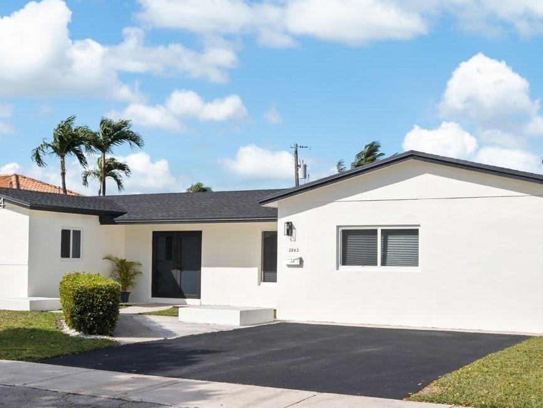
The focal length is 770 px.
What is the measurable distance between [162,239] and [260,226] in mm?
3254

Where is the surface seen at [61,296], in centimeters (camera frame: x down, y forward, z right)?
(177, 1485, -400)

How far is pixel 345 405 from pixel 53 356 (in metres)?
5.33

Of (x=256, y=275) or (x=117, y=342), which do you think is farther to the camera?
(x=256, y=275)

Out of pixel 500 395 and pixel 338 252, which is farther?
pixel 338 252

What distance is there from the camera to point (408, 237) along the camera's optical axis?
51.7 ft

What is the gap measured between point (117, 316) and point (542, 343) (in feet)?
24.9

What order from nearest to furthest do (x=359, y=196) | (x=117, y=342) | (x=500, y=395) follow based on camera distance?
1. (x=500, y=395)
2. (x=117, y=342)
3. (x=359, y=196)

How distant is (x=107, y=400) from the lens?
8.53 meters

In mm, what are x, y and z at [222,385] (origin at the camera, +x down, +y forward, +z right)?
(2208, 9432, -601)

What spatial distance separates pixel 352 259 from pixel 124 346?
5530 millimetres

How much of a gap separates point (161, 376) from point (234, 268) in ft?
34.2

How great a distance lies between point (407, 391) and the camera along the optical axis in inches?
350

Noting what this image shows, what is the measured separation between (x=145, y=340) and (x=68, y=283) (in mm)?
2116

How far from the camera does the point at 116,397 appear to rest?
869cm

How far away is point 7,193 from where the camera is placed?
20.1 m

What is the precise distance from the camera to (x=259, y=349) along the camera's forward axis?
1241cm

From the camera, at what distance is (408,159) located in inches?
611

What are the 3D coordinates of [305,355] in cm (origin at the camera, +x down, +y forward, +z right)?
(231, 1175, 52)

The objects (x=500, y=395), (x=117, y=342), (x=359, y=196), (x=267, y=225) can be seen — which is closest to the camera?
(x=500, y=395)

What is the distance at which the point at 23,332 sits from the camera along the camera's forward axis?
14.4 meters

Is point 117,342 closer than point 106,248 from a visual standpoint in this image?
Yes

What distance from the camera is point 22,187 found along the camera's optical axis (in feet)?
117
